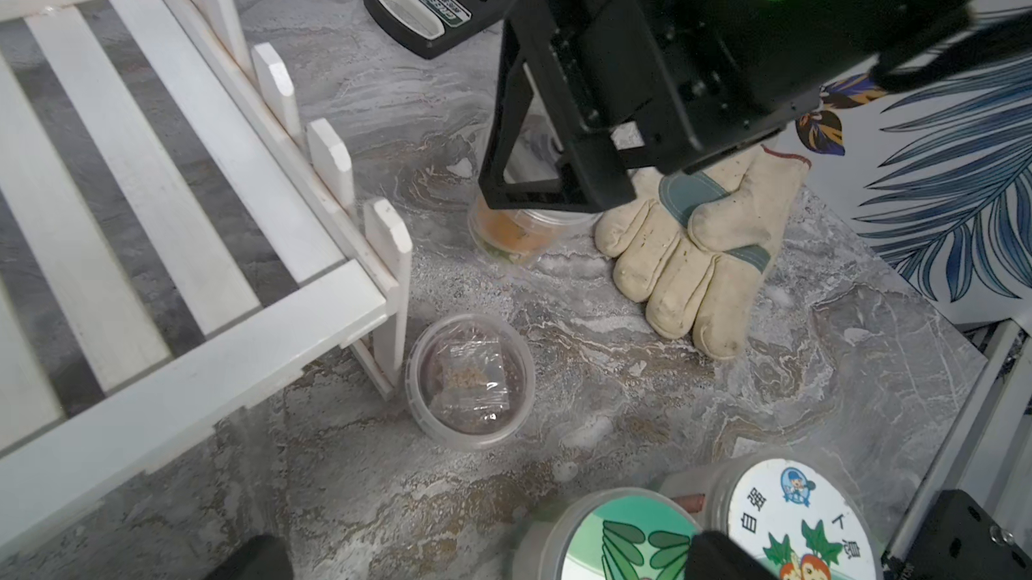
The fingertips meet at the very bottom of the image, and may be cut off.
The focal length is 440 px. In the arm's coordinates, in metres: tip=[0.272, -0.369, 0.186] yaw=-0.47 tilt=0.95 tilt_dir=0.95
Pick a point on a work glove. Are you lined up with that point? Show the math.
Work glove: pixel (696, 235)
Where the gripper would land if it went straight down: (427, 552)
Offset right in the picture: about 0.207 m
Offset up in the picture: about 0.216 m
Picture right, in the arm's axes = (cos(yaw), sin(yaw)) = (cos(-0.47), sin(-0.47)) = (0.892, -0.453)
Picture up, in the arm's axes = (-sin(yaw), cos(yaw)) = (0.453, 0.892)
Move = offset right * picture right + offset up * picture up = 0.207 * (0.892, -0.453) + 0.216 * (0.453, 0.892) = (0.282, 0.099) m
Target = tip + move = (0.272, -0.369) + (0.282, 0.099) = (0.554, -0.270) m
Distance to move = sqrt(0.282^2 + 0.099^2) = 0.299 m
Lined up (within 0.02 m)? 0.299 >= 0.02, so no
